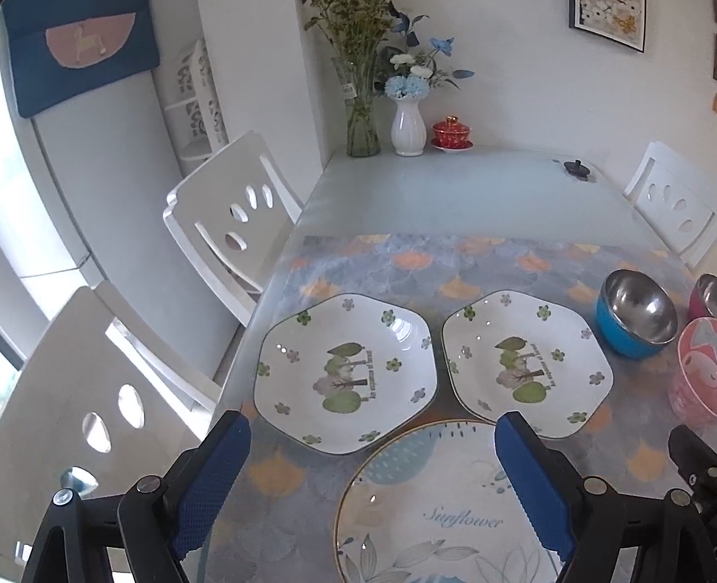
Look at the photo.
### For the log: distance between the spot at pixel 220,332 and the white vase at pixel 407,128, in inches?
41.5 in

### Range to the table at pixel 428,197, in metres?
0.656 m

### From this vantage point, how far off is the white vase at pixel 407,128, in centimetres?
79.6 cm

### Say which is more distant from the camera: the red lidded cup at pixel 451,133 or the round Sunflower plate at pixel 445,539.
the red lidded cup

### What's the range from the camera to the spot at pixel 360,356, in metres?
0.374 m

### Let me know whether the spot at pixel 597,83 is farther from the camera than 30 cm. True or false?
true

